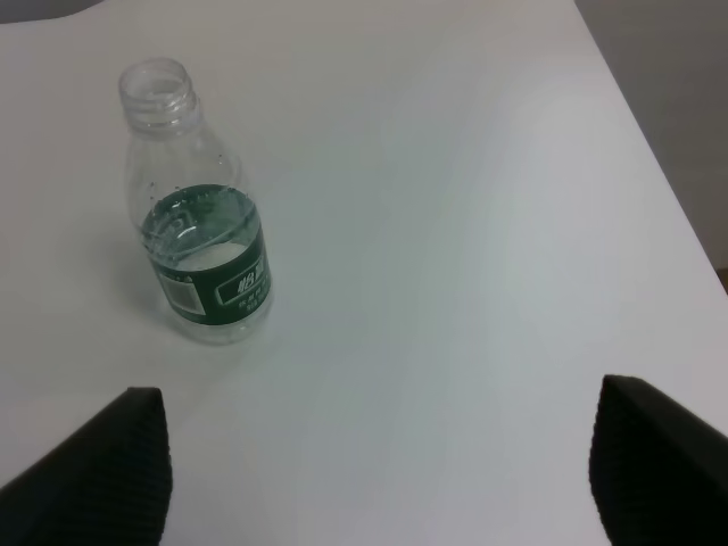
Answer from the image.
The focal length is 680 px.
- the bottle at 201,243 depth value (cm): 32.7
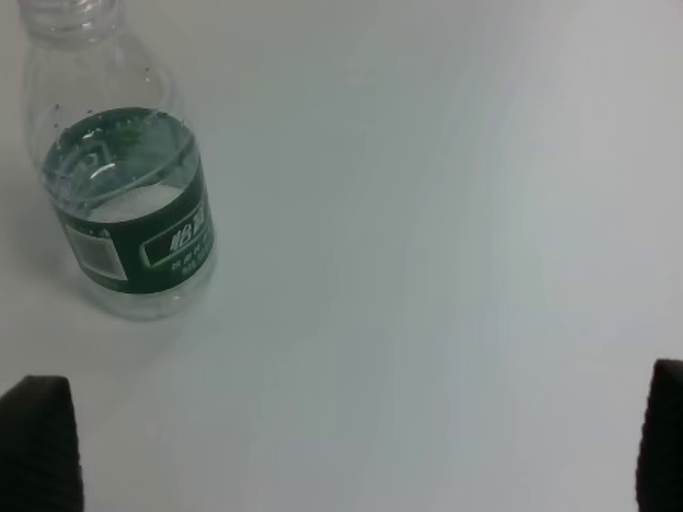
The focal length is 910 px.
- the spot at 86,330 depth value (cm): 38.7
